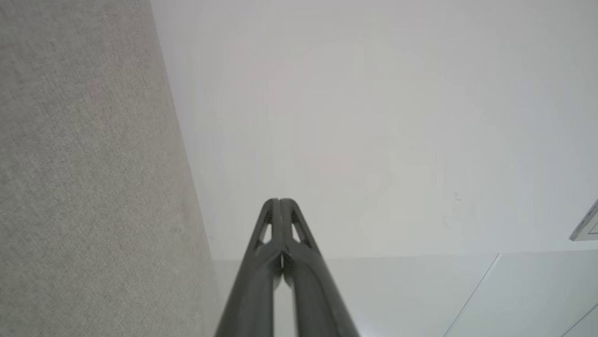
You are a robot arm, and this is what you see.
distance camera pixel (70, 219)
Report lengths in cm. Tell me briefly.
I'd estimate 16.8 centimeters.
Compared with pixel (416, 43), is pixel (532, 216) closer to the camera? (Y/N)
N.
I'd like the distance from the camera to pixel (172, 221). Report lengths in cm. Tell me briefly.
Approximately 32.4 centimeters.
